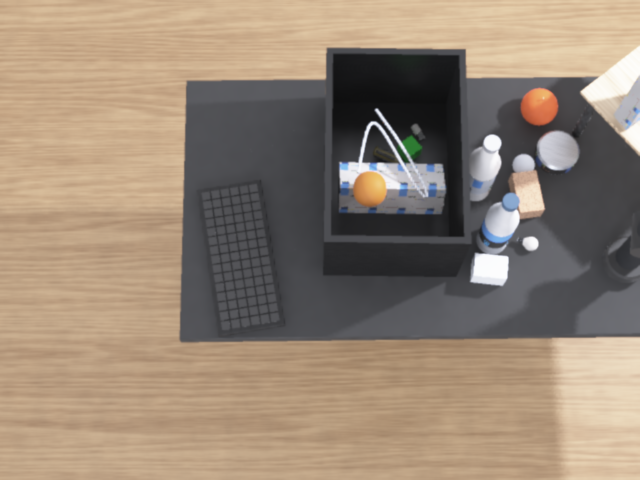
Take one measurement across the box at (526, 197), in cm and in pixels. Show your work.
True size ~ 8.9 cm
Edges: (521, 172), (531, 216)
Apparent size = sqrt((531 - 521)**2 + (216 - 172)**2) = 45 px
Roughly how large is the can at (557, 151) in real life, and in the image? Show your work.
True size ~ 9.0 cm
Edges: (541, 168), (572, 137)
Apparent size = sqrt((572 - 541)**2 + (168 - 137)**2) = 44 px
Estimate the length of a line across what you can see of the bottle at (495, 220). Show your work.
True size ~ 5.9 cm
Edges: (485, 216), (514, 230)
Apparent size = sqrt((514 - 485)**2 + (230 - 216)**2) = 32 px
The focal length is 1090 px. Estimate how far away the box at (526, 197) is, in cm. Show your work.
Depth = focal length * true size / apparent size = 1090 * 8.9 / 45 = 215.6 cm
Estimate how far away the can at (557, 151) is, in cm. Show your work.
Depth = focal length * true size / apparent size = 1090 * 9.0 / 44 = 223.0 cm
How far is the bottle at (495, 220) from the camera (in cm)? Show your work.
Depth = focal length * true size / apparent size = 1090 * 5.9 / 32 = 201.0 cm
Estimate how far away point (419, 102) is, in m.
2.240
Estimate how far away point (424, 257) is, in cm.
201.2
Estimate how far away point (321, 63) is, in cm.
311.2
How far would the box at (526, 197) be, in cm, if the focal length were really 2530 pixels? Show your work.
Depth = focal length * true size / apparent size = 2530 * 8.9 / 45 = 500.4 cm
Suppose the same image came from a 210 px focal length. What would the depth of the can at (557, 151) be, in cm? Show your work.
Depth = focal length * true size / apparent size = 210 * 9.0 / 44 = 43.0 cm
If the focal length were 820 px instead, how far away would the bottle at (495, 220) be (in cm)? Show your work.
Depth = focal length * true size / apparent size = 820 * 5.9 / 32 = 151.2 cm
